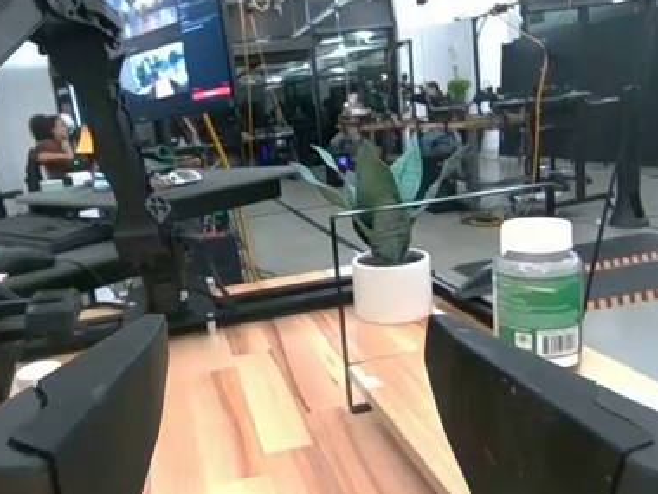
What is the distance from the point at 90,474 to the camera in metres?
0.066

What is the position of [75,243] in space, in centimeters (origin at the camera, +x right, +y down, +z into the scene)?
(-48.1, -0.6, 100.3)

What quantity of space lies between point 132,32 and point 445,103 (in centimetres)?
417.8

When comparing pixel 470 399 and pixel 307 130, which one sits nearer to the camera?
pixel 470 399

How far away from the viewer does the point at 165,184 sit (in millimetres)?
1165

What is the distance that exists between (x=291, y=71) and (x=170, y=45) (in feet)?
13.196

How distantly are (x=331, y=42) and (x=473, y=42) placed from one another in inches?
47.51

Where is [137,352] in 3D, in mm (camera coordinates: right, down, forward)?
(-29, 16, 83)

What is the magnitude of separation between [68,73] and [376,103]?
4764 mm

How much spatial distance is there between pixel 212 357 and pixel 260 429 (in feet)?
0.560

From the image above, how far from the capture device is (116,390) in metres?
0.073

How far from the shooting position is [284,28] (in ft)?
16.425

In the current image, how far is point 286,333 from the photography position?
0.695m

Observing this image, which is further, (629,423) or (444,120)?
(444,120)

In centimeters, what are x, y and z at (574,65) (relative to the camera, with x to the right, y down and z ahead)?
(170.9, -129.1, 418.8)

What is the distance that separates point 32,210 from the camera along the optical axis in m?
1.321

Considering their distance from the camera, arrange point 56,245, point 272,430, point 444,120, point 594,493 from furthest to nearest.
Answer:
point 444,120, point 56,245, point 272,430, point 594,493

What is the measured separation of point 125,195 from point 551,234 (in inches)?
18.54

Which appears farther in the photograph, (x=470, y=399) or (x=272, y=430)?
(x=272, y=430)

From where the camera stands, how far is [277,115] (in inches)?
196.26

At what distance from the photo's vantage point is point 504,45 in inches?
181.10

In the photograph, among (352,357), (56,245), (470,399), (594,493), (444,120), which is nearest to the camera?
(594,493)

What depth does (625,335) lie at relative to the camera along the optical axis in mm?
2534
